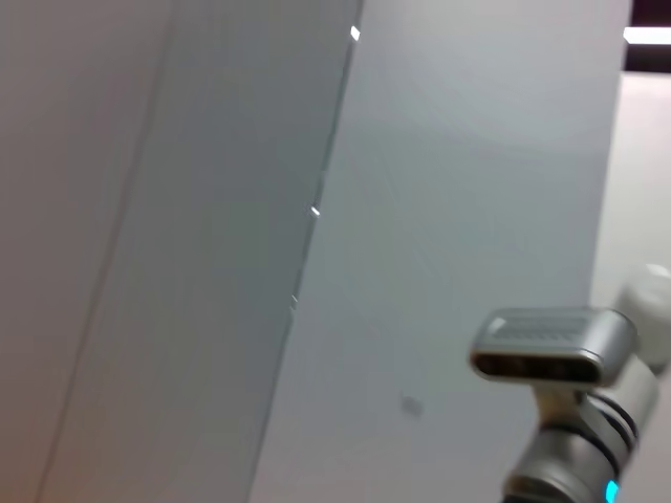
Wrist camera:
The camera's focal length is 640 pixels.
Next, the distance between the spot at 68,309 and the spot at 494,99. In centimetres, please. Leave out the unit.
66.0
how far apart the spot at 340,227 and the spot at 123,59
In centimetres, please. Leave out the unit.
44.6
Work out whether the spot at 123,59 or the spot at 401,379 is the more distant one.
spot at 401,379
